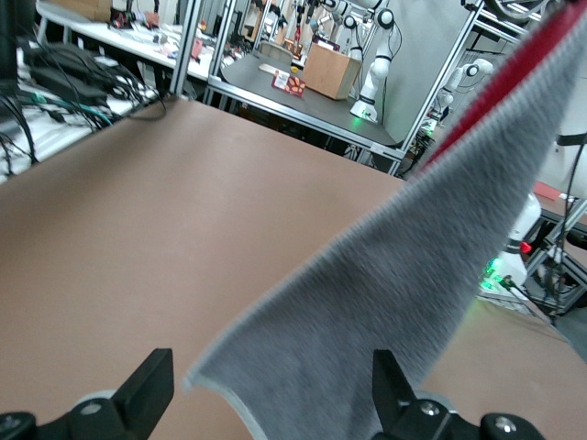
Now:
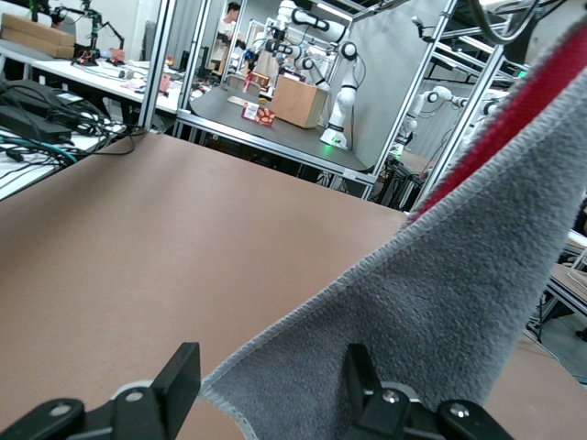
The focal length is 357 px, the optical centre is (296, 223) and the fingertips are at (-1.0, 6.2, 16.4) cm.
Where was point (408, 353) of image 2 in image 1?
[385, 309]
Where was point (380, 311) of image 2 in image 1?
[362, 275]
